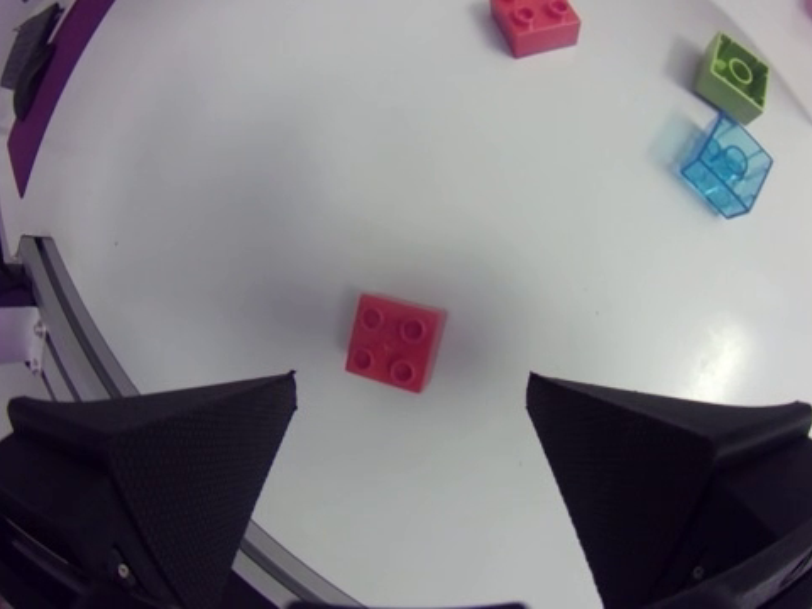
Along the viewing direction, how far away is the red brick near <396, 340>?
14.1 cm

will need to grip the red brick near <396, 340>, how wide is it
3.3 cm

